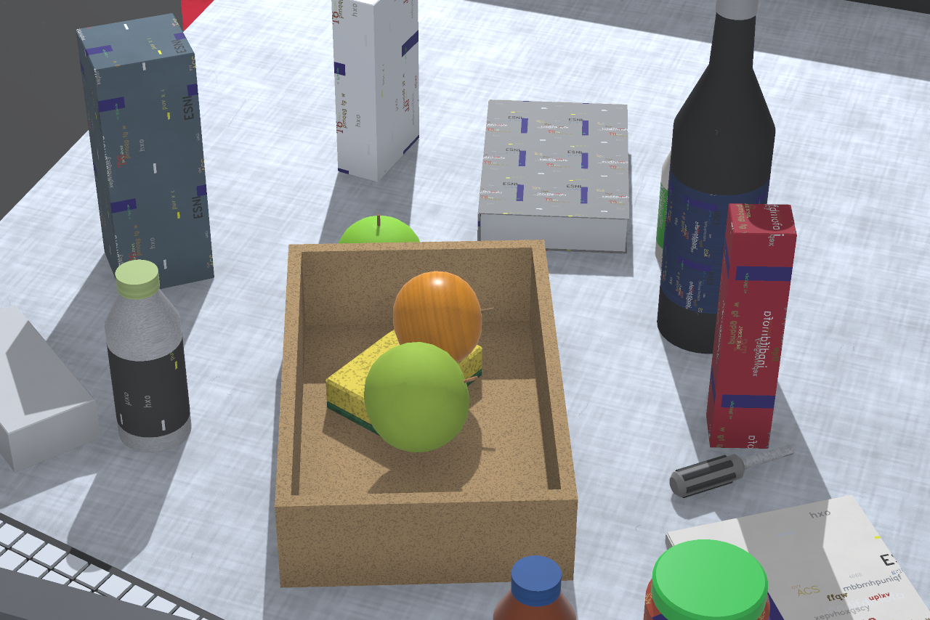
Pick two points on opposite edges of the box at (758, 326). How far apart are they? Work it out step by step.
Physical size ≈ 4.8 cm
Edge pixels: (715, 322), (784, 329)
Size in the image = √((784 − 715)² + (329 − 322)²) = 69 px
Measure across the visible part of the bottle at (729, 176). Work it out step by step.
Physical size ≈ 7.5 cm
Edge pixels: (669, 171), (769, 180)
Size in the image = √((769 − 669)² + (180 − 171)²) = 100 px
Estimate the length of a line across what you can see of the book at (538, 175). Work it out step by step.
Physical size ≈ 12.5 cm
Edge pixels: (482, 173), (628, 179)
Size in the image = √((628 − 482)² + (179 − 173)²) = 146 px
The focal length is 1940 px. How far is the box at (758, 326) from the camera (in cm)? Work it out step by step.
Distance from the camera = focal length × physical size ÷ size in the image = 1940 × 4.8 ÷ 69 = 135.0 cm
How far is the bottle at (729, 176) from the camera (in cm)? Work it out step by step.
Distance from the camera = focal length × physical size ÷ size in the image = 1940 × 7.5 ÷ 100 = 145.5 cm
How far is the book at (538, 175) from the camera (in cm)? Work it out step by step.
Distance from the camera = focal length × physical size ÷ size in the image = 1940 × 12.5 ÷ 146 = 166.1 cm
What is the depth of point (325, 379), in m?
1.496
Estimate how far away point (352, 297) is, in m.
1.536
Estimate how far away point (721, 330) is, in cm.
137.9
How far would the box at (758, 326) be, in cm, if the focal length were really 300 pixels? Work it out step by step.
Distance from the camera = focal length × physical size ÷ size in the image = 300 × 4.8 ÷ 69 = 20.9 cm
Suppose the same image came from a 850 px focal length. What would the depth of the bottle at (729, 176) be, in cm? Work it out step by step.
Distance from the camera = focal length × physical size ÷ size in the image = 850 × 7.5 ÷ 100 = 63.8 cm
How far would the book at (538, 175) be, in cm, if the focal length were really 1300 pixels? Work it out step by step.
Distance from the camera = focal length × physical size ÷ size in the image = 1300 × 12.5 ÷ 146 = 111.3 cm
